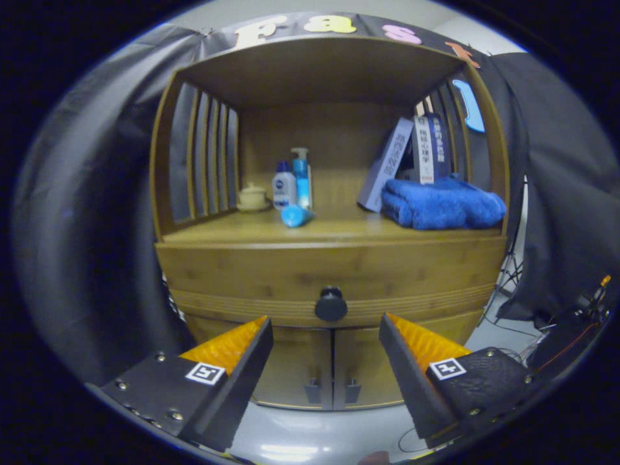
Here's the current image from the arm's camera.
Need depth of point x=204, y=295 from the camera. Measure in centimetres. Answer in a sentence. Judging by eye, point x=204, y=295 is 26.7cm from the camera.
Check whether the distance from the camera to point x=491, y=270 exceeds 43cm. no
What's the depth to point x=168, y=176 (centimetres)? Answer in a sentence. The scene depth at point x=168, y=176 is 29.1cm.
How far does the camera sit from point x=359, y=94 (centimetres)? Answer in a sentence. Relative to the camera, point x=359, y=94 sits at a depth of 44.9cm.
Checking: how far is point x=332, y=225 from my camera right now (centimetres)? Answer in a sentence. The picture puts point x=332, y=225 at a depth of 30.4cm.
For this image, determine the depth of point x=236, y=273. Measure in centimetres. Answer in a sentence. The distance from the camera to point x=236, y=273 comes out to 25.3cm.
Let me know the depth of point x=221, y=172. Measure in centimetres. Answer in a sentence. The range from the camera to point x=221, y=172 is 49.8cm.
